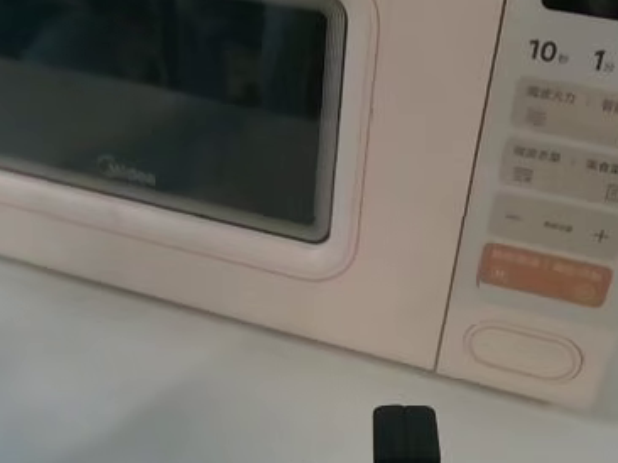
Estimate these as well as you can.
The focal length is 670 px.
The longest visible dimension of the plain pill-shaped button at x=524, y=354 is 2 inches.
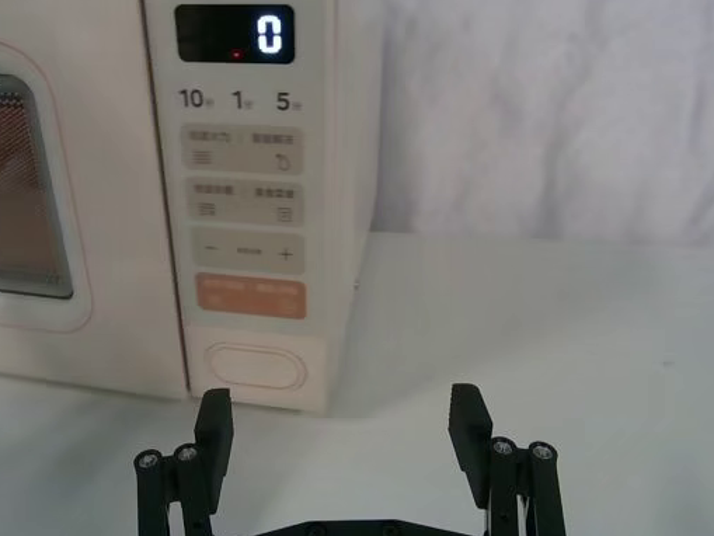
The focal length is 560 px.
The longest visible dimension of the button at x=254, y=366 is 2 inches.
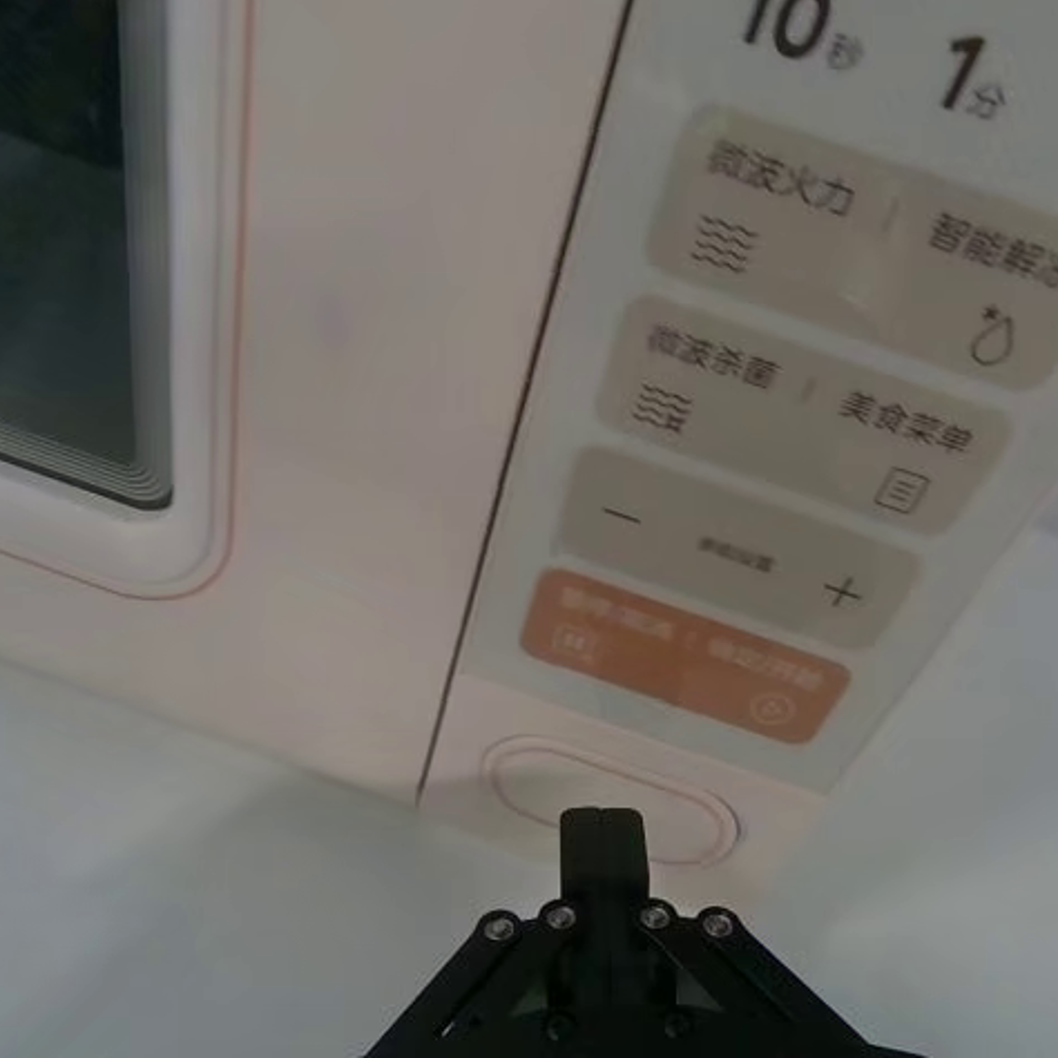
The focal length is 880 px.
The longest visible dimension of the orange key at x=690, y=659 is 2 inches.
